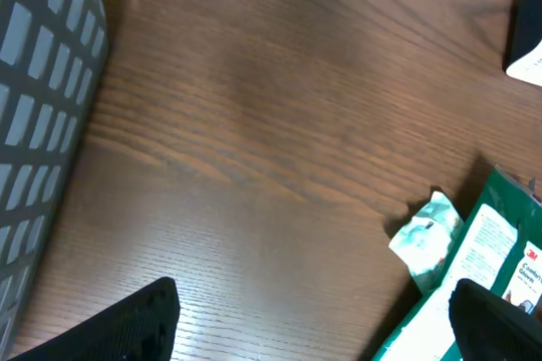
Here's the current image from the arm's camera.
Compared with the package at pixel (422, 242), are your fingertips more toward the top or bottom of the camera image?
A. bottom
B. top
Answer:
A
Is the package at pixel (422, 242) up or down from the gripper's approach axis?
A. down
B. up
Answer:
A
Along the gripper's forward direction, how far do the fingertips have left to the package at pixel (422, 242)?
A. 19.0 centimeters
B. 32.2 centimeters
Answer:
A
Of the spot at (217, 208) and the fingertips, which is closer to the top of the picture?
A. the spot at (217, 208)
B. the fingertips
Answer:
A
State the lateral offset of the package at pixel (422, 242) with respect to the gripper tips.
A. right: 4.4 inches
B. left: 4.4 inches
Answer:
A
